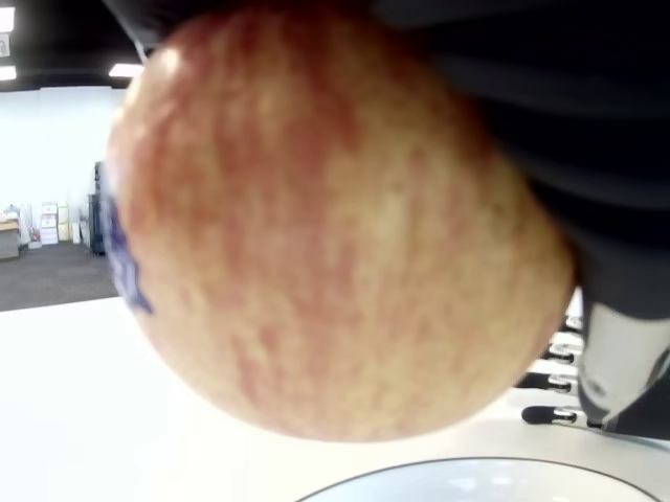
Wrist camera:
what is distance of the spot at pixel (40, 394) to the camera
(in centimetres) Format: JSON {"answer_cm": 27.2}
What's the distance from my viewpoint to the spot at pixel (48, 458) in centimetres? Format: JSON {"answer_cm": 19.6}
Find the distance between the spot at pixel (67, 419) and the camera. (in centimetres) Format: JSON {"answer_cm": 24.7}
By how much does the camera's distance to the spot at pixel (114, 381) exceed its distance to the spot at pixel (118, 419) in centimetres? Format: JSON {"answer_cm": 6.0}
